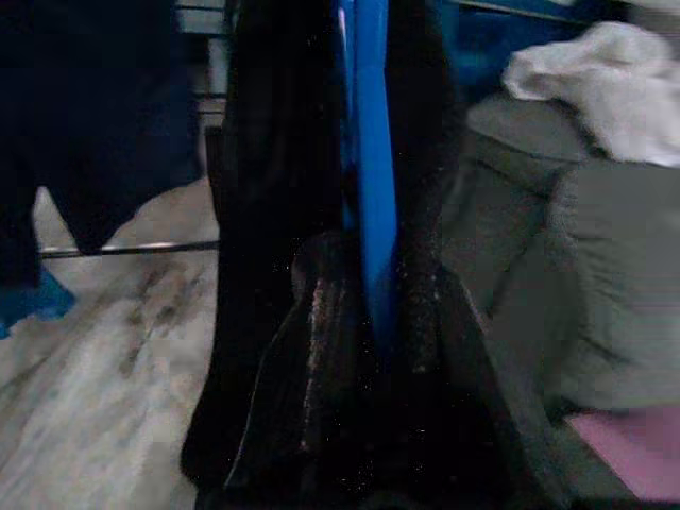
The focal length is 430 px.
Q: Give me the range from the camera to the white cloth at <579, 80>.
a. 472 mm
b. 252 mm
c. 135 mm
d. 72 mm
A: a
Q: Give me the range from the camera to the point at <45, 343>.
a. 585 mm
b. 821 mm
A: b
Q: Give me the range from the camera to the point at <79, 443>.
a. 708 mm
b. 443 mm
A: a
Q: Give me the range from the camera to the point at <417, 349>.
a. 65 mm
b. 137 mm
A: a
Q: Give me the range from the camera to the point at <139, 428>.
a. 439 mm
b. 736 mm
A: b
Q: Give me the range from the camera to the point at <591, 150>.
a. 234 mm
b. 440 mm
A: b
